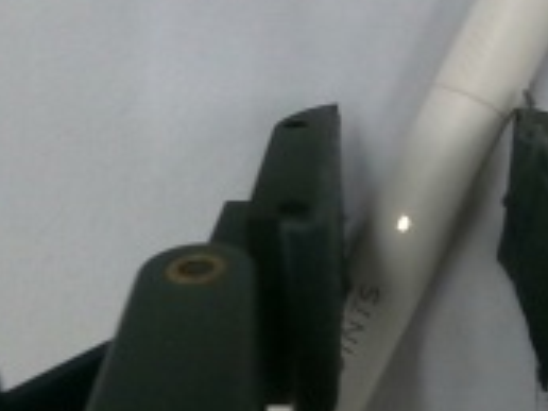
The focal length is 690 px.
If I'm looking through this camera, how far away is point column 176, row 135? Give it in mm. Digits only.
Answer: 113
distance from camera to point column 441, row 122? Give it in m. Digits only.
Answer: 0.095
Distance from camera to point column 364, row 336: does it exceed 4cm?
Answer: yes
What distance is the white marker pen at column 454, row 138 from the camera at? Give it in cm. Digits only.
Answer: 9.5
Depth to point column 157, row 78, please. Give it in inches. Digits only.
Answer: 4.5
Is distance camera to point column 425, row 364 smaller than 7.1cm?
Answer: no
